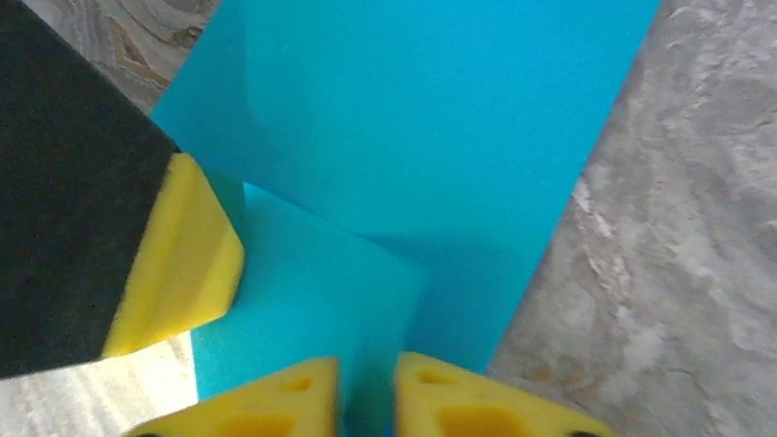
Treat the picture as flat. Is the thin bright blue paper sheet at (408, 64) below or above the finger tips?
above

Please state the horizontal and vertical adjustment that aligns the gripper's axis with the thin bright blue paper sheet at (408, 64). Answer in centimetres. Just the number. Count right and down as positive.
1.0, -4.7

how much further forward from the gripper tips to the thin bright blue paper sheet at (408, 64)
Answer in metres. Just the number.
0.048

